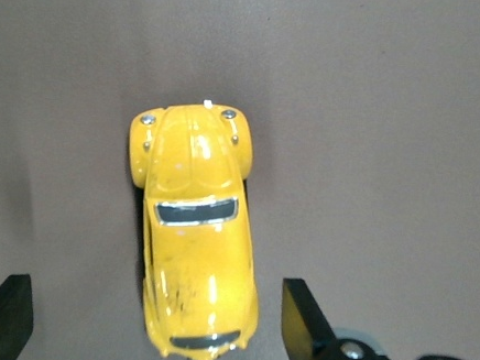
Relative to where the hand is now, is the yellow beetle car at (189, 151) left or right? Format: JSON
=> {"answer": "right"}
